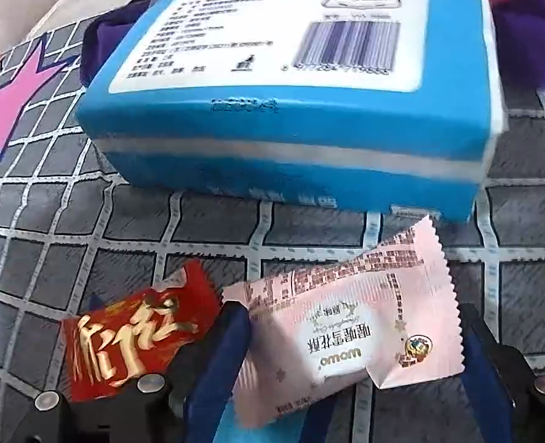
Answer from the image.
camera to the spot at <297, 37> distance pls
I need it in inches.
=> 4.4 inches
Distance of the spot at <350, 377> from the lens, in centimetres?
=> 9.5 centimetres
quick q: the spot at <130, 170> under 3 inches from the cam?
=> No
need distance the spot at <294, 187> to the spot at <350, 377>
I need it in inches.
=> 2.7 inches
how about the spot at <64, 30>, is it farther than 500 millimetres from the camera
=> No
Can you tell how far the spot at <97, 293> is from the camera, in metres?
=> 0.154 metres
